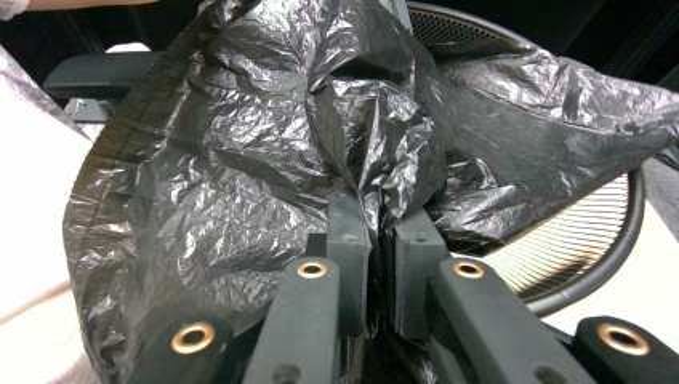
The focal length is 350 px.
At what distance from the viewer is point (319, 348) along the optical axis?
0.174ft

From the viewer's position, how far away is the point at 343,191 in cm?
12.9

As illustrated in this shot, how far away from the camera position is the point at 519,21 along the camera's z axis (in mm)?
1308

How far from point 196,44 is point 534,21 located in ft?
4.923

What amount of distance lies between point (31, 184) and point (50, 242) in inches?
2.20

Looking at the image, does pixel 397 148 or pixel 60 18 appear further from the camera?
pixel 60 18

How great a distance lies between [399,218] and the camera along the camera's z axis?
9.3 centimetres

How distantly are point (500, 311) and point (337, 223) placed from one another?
0.045 metres

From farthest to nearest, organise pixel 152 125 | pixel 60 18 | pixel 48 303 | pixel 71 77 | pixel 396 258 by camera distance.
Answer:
1. pixel 60 18
2. pixel 71 77
3. pixel 48 303
4. pixel 152 125
5. pixel 396 258

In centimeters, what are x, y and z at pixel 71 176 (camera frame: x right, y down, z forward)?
(-27.0, -1.7, 35.0)

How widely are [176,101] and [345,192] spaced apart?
14.8 centimetres

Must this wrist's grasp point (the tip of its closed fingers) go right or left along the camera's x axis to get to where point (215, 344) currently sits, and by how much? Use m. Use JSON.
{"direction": "left", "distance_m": 0.029}

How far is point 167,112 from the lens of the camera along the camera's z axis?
0.216 metres

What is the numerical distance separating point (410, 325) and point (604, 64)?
1.867 meters

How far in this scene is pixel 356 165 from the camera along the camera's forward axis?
118mm

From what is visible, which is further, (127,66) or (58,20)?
(58,20)

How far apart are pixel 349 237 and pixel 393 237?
1.2 cm

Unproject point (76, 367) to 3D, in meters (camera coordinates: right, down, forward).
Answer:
(-0.228, 0.152, 0.301)

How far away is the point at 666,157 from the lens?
146.4 cm

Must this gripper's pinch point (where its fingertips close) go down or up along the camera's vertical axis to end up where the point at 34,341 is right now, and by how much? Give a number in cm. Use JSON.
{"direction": "down", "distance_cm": 11.4}

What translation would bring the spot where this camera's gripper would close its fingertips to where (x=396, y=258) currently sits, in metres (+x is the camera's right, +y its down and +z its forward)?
(0.006, 0.008, -0.024)

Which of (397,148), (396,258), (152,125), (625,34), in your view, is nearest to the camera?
(396,258)

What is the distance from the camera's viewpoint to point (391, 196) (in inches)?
3.92

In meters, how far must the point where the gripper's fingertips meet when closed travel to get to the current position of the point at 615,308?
0.462

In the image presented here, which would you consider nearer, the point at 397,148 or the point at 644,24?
the point at 397,148

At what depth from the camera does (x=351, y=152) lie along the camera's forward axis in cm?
11.9

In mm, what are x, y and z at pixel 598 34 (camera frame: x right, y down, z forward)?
(1096, -669, 1452)
